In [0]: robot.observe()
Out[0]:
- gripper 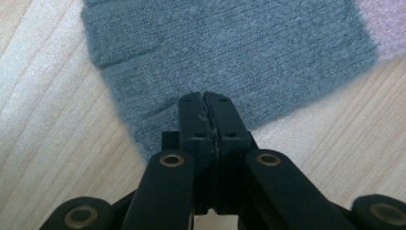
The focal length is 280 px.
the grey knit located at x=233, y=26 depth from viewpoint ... 11.7 cm
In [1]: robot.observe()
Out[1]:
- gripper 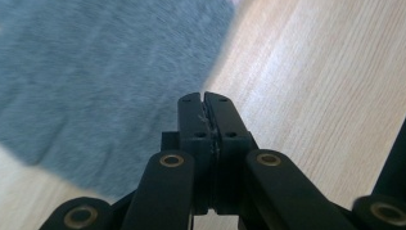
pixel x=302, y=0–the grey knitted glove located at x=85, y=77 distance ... 11.0 cm
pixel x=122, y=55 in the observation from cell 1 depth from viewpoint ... 11.4 cm
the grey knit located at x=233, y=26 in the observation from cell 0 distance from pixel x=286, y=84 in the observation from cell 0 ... 3.2 cm
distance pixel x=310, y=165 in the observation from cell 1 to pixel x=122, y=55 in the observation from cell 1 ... 10.4 cm
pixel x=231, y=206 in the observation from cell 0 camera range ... 8.6 cm
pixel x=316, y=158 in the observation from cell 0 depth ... 12.1 cm
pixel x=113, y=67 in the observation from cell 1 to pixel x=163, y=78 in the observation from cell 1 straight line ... 2.1 cm
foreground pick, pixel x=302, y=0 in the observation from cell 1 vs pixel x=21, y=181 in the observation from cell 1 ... pixel x=21, y=181 in the observation from cell 1
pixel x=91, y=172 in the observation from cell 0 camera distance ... 10.9 cm
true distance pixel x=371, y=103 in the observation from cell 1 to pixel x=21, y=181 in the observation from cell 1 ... 17.3 cm
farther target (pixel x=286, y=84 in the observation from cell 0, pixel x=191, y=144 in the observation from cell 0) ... pixel x=286, y=84 in the observation from cell 0
